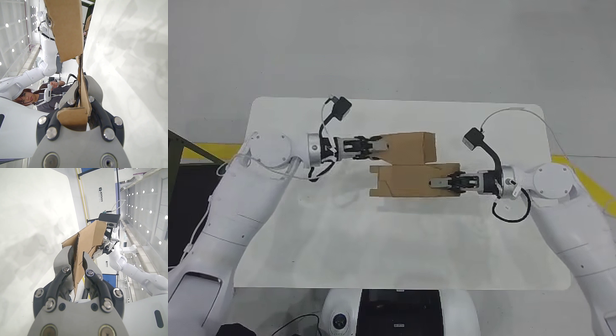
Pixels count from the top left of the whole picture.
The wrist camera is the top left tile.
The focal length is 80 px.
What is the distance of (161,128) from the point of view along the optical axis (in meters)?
0.159

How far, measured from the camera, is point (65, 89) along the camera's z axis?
3.157ft

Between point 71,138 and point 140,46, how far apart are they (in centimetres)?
26.8

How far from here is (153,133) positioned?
0.173 metres

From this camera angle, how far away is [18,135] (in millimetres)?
289

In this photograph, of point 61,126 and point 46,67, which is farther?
point 46,67

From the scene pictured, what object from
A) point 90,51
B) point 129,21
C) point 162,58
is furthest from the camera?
point 90,51

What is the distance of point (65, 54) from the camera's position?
0.077 metres

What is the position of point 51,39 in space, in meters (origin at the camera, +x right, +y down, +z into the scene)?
(-0.132, -0.180, 0.291)

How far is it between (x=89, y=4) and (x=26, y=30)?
7.285 m

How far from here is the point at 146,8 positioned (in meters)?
0.169

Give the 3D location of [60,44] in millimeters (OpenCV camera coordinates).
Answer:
(-23, -39, 70)

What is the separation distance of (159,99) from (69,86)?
2.982ft

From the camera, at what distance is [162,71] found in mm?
155

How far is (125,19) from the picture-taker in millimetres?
239

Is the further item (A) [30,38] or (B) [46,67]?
(A) [30,38]

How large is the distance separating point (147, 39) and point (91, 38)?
0.398 meters
